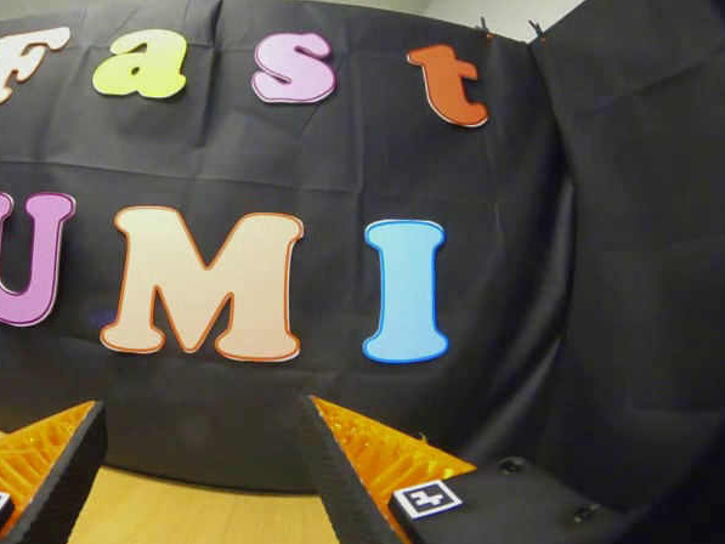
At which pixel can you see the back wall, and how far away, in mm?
(181, 151), 682 mm

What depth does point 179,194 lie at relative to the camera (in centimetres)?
66.0

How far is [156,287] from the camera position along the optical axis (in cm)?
63.2

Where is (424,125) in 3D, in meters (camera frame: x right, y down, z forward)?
(0.169, -0.371, 0.859)

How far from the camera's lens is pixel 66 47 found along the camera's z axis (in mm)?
624

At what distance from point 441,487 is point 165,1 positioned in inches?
48.71

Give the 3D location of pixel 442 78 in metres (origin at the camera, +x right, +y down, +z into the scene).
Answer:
(0.255, -0.539, 0.898)

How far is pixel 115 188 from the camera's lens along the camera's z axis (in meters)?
0.614

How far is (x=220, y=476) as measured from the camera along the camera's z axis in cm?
65.3

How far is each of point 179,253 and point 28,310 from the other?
0.329 metres

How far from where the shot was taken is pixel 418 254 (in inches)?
31.67

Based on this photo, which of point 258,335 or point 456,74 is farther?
point 456,74

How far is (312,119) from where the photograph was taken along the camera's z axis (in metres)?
0.795

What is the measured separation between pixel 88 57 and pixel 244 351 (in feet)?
2.903

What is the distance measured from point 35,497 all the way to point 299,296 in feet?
2.197

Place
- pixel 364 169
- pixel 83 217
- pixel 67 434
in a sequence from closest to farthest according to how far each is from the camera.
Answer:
pixel 67 434 < pixel 83 217 < pixel 364 169

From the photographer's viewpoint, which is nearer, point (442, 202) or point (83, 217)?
point (83, 217)

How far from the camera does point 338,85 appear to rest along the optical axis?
82.3 centimetres
